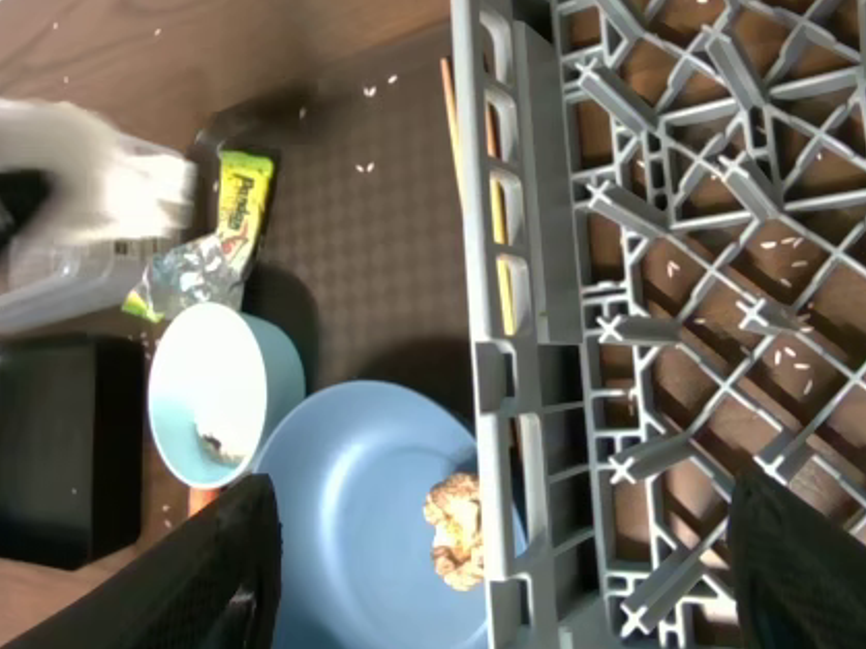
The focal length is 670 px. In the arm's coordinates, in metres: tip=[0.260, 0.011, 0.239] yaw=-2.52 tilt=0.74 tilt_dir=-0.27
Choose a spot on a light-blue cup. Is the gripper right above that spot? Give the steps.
Light-blue cup: at (224, 366)
Where the gripper would land: (773, 418)
Gap right in the image: about -0.361 m
Gap up in the image: about 0.020 m
Image right, in the arm's axes = (cos(yaw), sin(yaw)) = (cos(-2.52), sin(-2.52)) = (-0.813, -0.582)
Image up, in the arm's axes = (-sin(yaw), cos(yaw)) = (0.582, -0.813)
Move = gap right * image right + gap up * image up = -0.361 * (-0.813, -0.582) + 0.020 * (0.582, -0.813) = (0.305, 0.194) m
Target = tip + move = (0.260, 0.011) + (0.305, 0.194) = (0.565, 0.205) m
Distance to move = sqrt(0.305^2 + 0.194^2) = 0.361 m
Lined up (within 0.02 m)? 0.361 >= 0.02, so no
